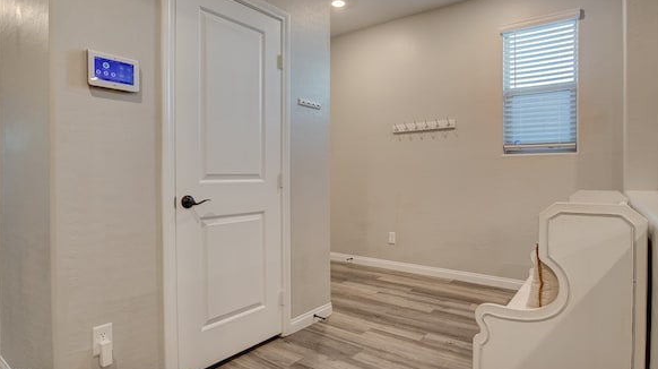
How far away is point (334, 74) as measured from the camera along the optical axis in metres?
4.82

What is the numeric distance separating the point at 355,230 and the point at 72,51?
3.53 m

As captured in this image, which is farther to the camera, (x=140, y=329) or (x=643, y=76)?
(x=643, y=76)

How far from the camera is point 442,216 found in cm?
394

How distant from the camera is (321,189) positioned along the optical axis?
2853 millimetres

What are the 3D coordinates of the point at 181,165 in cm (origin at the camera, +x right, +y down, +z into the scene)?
(-74, -9, 196)

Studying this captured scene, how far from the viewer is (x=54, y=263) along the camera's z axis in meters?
1.57

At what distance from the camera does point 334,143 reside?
485 centimetres

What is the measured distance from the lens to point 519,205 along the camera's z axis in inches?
137

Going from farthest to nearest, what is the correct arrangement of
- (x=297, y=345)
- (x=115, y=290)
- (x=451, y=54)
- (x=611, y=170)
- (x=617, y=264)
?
(x=451, y=54), (x=611, y=170), (x=297, y=345), (x=115, y=290), (x=617, y=264)

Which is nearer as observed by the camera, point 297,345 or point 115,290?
point 115,290

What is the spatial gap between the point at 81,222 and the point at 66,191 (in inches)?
5.5

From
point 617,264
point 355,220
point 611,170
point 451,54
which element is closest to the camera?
point 617,264

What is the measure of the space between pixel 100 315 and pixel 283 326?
3.79 feet

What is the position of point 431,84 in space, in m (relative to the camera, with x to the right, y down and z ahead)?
(1.07, -1.05, 3.99)

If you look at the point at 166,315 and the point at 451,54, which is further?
the point at 451,54

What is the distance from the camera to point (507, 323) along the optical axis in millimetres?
1198

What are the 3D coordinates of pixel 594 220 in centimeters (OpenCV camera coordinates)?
(77, 10, 110)

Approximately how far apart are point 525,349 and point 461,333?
1.49 m

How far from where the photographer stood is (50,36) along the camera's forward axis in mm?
1551

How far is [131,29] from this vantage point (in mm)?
1773

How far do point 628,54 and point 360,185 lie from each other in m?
2.81

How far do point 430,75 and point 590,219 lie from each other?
3.17 meters
